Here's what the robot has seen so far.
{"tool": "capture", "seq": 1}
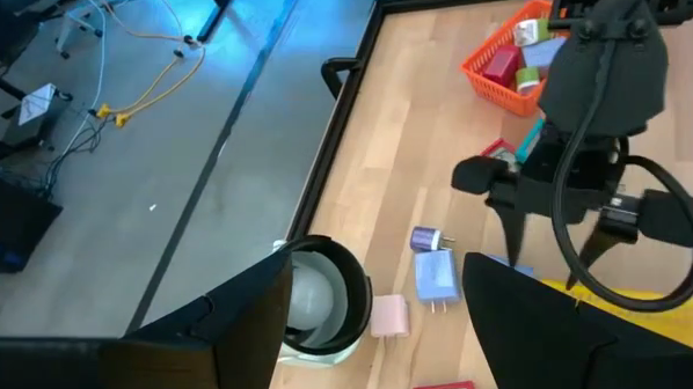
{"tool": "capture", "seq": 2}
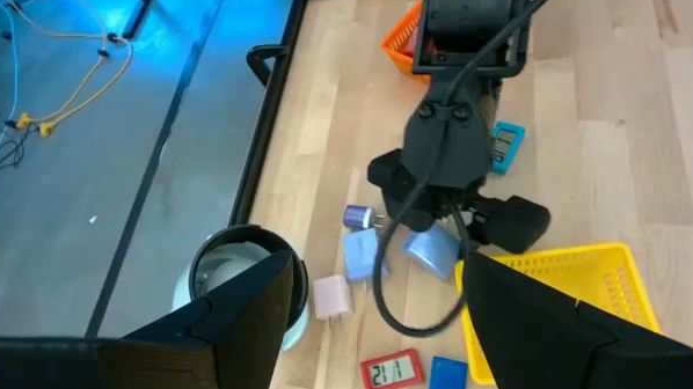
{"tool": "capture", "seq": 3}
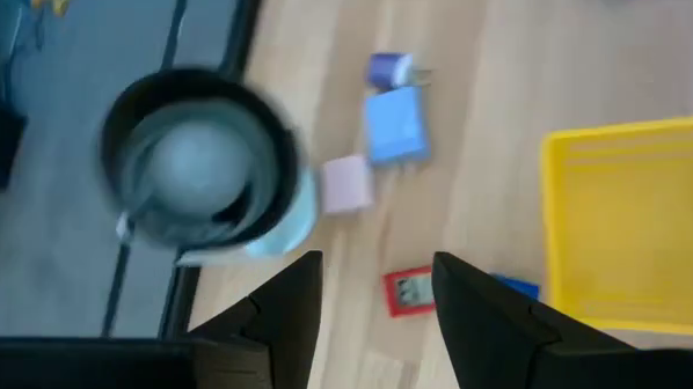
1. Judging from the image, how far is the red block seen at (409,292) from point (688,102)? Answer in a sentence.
That's roughly 0.23 m.
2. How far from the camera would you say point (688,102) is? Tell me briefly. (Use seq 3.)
Approximately 0.25 m.
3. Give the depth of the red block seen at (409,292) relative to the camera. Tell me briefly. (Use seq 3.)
Roughly 0.29 m.
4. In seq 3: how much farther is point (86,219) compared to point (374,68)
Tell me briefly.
Approximately 1.47 m.
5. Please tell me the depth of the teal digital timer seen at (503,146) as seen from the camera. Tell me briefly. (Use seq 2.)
0.46 m.
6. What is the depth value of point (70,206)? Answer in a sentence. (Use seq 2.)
Point (70,206) sits about 1.99 m away.
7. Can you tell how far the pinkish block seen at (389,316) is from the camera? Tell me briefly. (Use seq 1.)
0.43 m, roughly.
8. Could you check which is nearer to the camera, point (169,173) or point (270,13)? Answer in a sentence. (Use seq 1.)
The nearer one is point (169,173).
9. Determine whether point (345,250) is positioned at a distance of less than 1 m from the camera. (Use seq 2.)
yes
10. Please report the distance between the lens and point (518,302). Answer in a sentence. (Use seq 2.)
It's about 0.08 m away.
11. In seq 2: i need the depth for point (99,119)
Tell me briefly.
Somewhere near 2.24 m.
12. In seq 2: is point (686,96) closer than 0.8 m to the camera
yes
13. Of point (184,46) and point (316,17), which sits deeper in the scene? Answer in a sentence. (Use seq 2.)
Point (184,46), it's more distant.
